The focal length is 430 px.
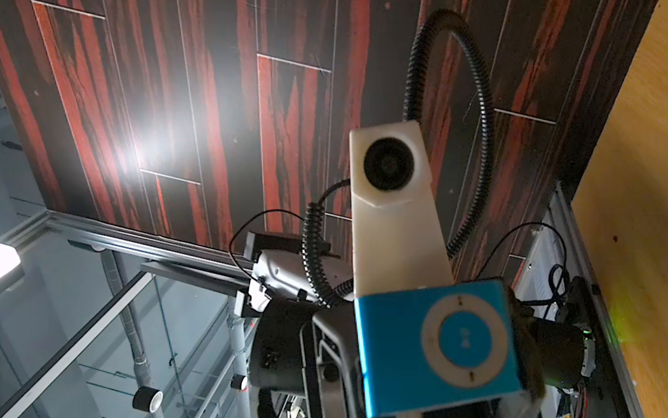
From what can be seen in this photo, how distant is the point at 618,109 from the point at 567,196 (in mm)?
154

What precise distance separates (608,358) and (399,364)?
37.2cm

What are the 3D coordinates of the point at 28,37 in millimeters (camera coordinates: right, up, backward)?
(-457, 236, -783)

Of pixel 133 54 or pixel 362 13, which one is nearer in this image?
pixel 362 13

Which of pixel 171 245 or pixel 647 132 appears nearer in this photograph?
pixel 647 132

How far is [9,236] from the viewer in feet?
2.885

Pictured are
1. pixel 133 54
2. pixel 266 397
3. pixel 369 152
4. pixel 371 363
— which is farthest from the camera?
pixel 133 54

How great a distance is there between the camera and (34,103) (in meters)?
0.840

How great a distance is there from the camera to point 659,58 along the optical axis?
409mm

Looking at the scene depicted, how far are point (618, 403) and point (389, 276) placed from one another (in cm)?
29.2

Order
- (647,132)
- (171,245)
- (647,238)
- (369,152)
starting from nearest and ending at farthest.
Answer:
(369,152) → (647,238) → (647,132) → (171,245)

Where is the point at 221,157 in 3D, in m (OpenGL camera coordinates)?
(-0.182, 0.075, -0.789)

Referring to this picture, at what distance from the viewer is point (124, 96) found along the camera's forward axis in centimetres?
78.4

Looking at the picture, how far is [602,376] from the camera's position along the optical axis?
1.131 feet

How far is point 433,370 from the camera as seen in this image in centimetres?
9.3

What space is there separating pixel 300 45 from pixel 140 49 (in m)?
0.252

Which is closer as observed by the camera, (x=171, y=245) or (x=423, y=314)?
(x=423, y=314)

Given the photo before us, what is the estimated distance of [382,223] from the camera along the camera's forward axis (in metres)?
0.179

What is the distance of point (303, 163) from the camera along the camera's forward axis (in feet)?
2.464

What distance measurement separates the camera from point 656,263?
0.321m

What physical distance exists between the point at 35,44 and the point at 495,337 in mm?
883

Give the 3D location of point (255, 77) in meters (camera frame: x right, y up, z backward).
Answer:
(-0.110, 0.181, -0.707)

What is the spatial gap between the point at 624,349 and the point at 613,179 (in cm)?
19.3
